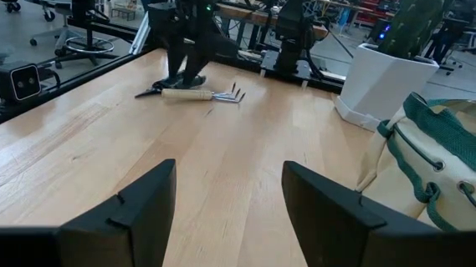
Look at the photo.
[INFO] the wooden handle at 170,93 lateral offset from the jaws (cm; positive means left): 7
[INFO] forward reach from the jaw tips to the wooden handle at 170,93 (cm): 36
